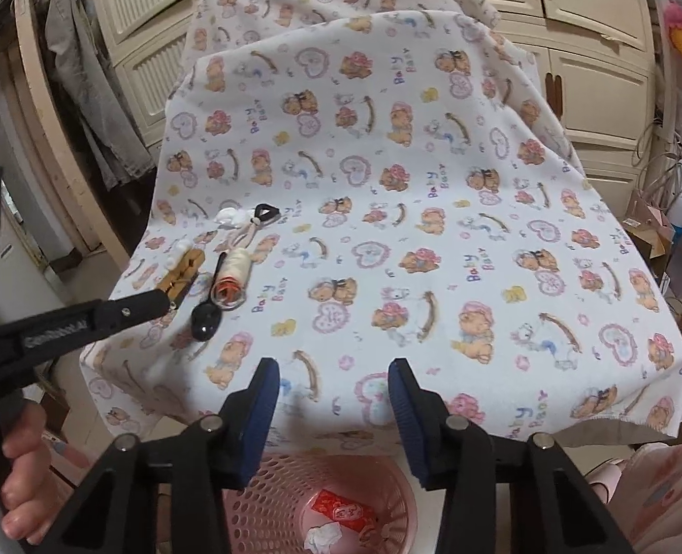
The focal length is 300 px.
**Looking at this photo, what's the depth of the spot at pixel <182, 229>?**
15.1 inches.

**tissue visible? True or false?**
True.

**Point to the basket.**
<257, 522>

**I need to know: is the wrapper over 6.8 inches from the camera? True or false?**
True.

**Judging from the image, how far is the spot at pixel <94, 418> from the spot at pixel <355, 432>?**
38.9 inches.

